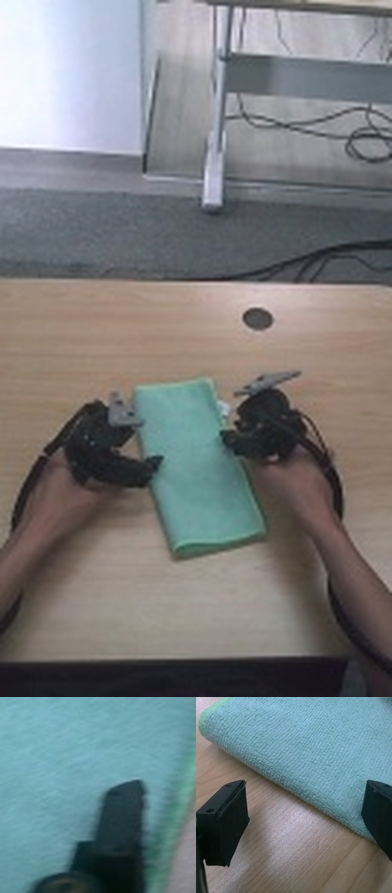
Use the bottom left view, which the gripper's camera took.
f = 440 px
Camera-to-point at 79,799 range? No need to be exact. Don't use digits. Ten centimetres.
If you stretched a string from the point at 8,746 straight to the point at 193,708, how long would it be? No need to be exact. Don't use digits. Five centimetres.
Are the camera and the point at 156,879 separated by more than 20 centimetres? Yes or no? No.
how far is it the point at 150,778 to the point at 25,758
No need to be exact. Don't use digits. Three centimetres.
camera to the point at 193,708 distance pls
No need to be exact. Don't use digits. Twelve centimetres.
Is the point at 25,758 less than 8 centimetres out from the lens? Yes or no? No.
